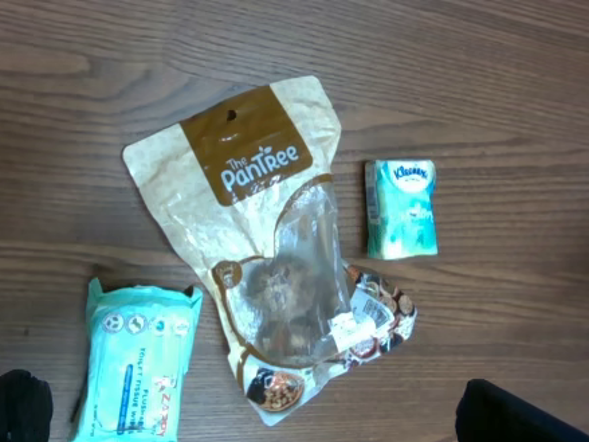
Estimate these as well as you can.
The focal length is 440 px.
Prompt: How far do the fingertips need to slide left or right to match up with the teal wipes pack at (142, 317), in centimeters? Roughly is fine.
Response: 7 centimeters to the left, approximately.

Prompt: Give the horizontal offset in the image from the fingertips to the packet at (399, 179). Report lengths in centimeters. Roughly is fine.
Response: I'd say 11 centimeters to the right.

Prompt: the depth at the teal wipes pack at (142, 317), in centimeters? Roughly is fine.
Response: Looks like 29 centimeters.

Prompt: How far ahead of the fingertips is the tan PanTree snack bag at (231, 172), measured along the gripper's pointing direction, in centimeters? Roughly is fine.
Response: About 21 centimeters along the axis.

